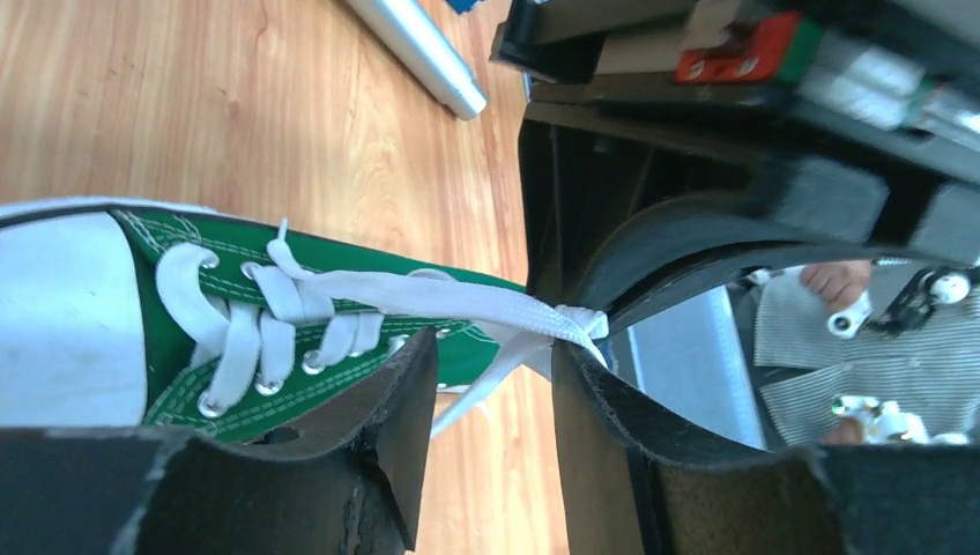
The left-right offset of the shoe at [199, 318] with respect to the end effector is 8.8cm to the left.
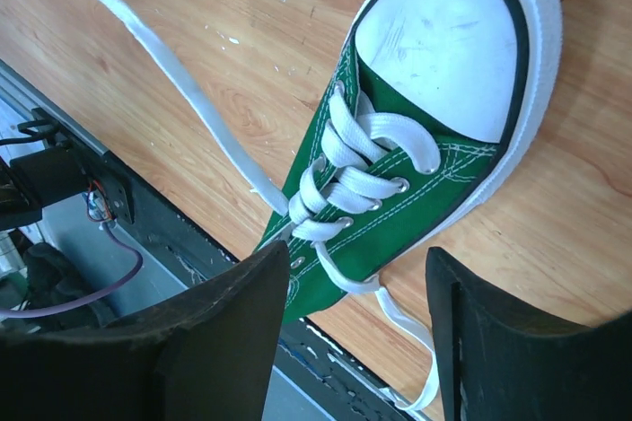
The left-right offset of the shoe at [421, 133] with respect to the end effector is 2.5cm to the right.
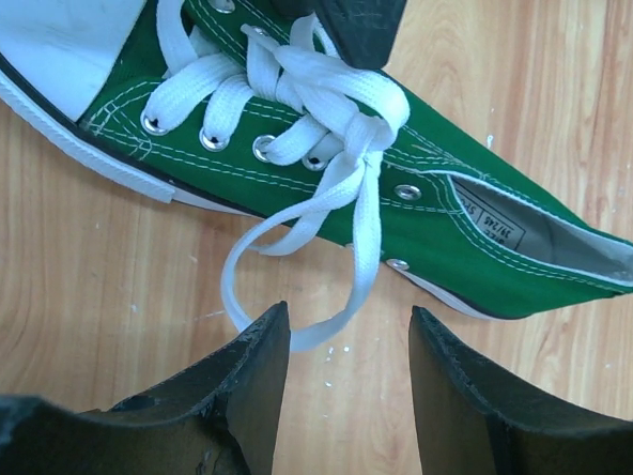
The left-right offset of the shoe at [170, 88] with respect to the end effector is 5.5cm to the left.
